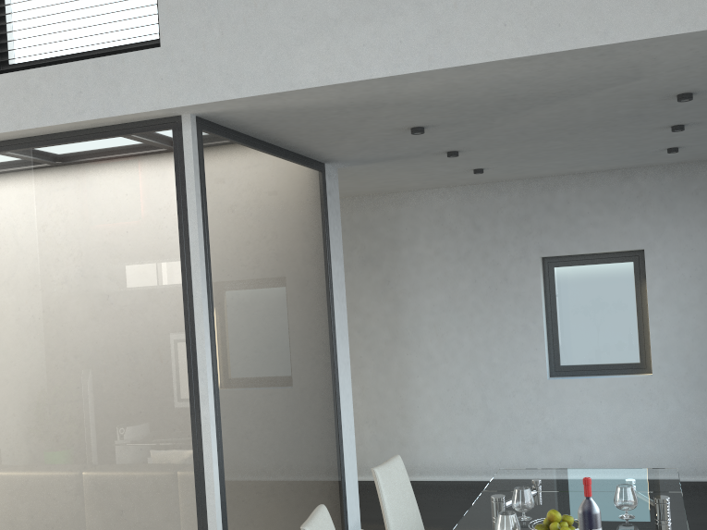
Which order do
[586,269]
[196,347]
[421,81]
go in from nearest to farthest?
[421,81]
[196,347]
[586,269]

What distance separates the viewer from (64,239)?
4412mm

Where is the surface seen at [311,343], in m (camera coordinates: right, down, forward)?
(-0.27, 0.52, 5.40)

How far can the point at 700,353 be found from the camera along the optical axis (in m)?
6.77

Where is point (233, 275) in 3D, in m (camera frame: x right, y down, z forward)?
(-0.64, 0.06, 4.46)

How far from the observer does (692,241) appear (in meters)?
6.81

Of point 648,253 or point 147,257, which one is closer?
point 147,257

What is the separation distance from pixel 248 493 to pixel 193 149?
72.4 inches

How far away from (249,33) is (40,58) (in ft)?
4.34

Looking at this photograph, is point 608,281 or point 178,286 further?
point 608,281

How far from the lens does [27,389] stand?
4.48 metres

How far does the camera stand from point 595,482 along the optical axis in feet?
13.1

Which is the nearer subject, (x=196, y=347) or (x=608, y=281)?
(x=196, y=347)

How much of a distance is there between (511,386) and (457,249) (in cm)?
134

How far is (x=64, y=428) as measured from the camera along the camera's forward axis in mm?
4397

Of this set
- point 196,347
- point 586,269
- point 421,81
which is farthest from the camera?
point 586,269

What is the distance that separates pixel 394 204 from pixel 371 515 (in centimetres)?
286

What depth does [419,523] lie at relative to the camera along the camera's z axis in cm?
383

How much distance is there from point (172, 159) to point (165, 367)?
1049 mm

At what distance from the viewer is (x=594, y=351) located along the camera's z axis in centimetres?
727

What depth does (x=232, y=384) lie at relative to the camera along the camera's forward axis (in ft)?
14.3

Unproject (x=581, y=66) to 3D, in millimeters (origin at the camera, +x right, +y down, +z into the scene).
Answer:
(1022, -889, 3652)

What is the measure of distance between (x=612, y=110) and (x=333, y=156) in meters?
1.89
